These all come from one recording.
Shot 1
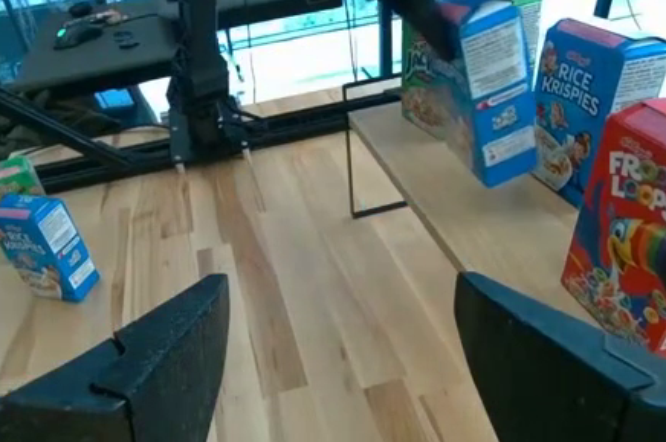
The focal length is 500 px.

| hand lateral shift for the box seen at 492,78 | Right by 4 inches |
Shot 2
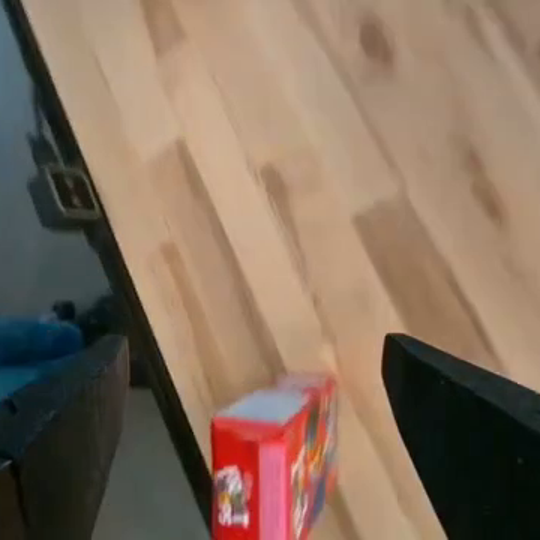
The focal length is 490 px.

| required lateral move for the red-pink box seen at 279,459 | Right |
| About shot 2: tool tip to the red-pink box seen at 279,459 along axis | 4 inches |
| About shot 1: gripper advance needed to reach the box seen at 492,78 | 9 inches |
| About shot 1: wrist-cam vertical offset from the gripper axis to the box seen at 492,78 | Up by 1 inch |
